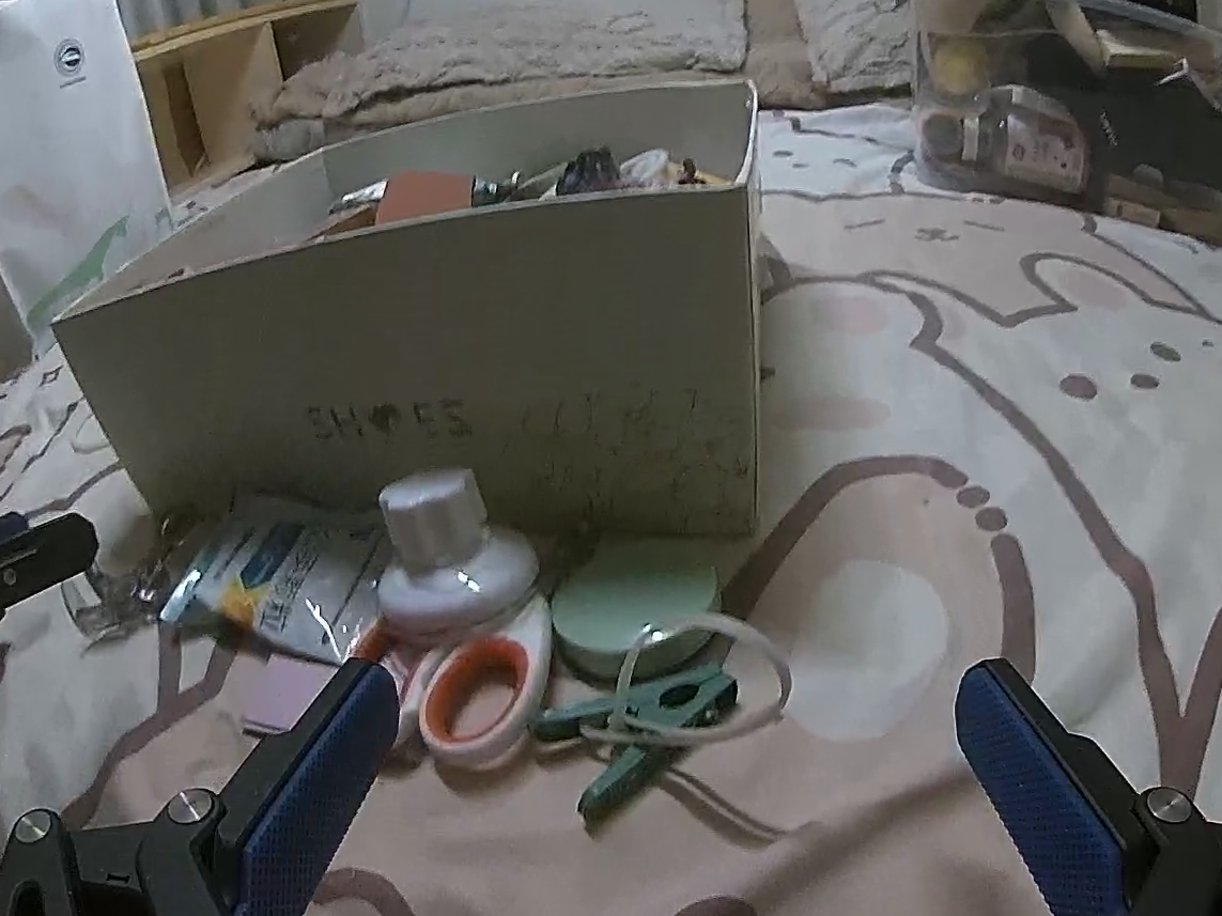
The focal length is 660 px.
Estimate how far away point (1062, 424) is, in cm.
24.9
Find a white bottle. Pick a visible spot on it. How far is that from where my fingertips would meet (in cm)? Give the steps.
Where the fingertips would meet: pixel (686, 656), depth ≈ 12.9 cm
White bottle: pixel (458, 571), depth ≈ 17.5 cm
Ahead = object depth - fingertip depth = 17.5 - 12.9 = 4.6 cm
Right of the fingertips ≈ -6.3 cm
Down from the fingertips ≈ -1.0 cm
Total distance = sqrt(ahead^2 + right^2 + down^2) = sqrt(4.6^2 + (-6.3)^2 + (-1.0)^2) = 7.9 cm
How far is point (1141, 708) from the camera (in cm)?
13.9
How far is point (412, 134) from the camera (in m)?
0.375
